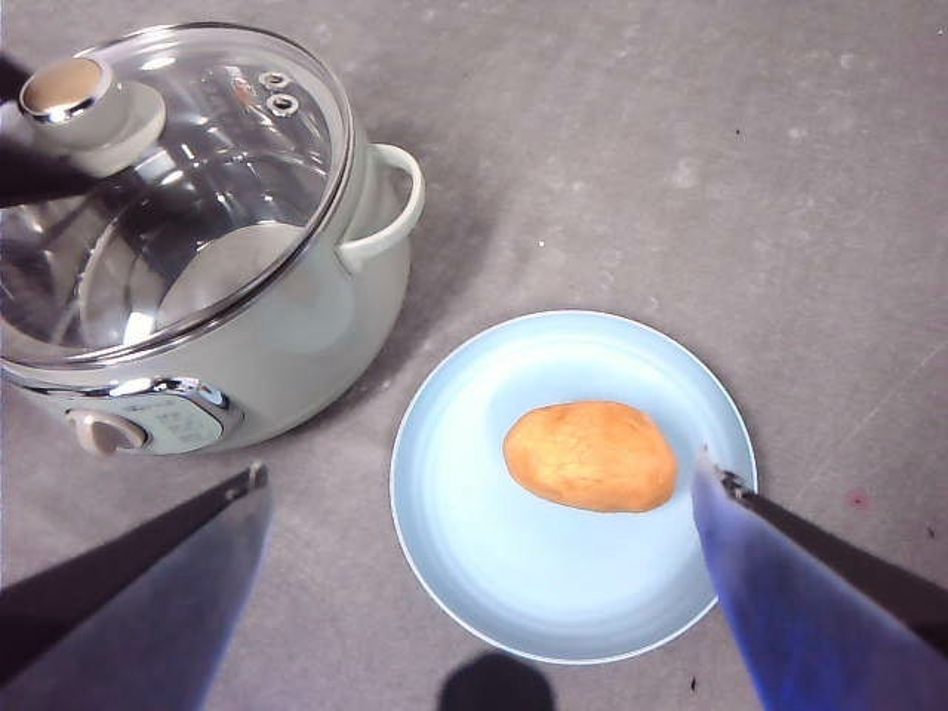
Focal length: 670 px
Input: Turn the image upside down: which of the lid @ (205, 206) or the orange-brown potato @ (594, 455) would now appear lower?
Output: The lid.
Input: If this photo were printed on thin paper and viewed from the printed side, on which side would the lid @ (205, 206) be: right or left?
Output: Left.
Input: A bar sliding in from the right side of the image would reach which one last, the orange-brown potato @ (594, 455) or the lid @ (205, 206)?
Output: The lid.
